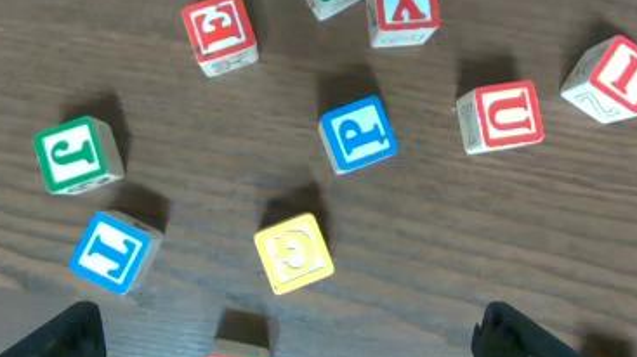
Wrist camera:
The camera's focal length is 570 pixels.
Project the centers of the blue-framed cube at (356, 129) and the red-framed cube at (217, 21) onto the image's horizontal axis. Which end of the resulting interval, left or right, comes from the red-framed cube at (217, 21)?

left

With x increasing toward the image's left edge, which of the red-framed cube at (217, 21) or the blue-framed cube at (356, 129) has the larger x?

the red-framed cube

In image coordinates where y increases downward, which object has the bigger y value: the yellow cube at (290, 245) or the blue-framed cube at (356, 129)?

the yellow cube

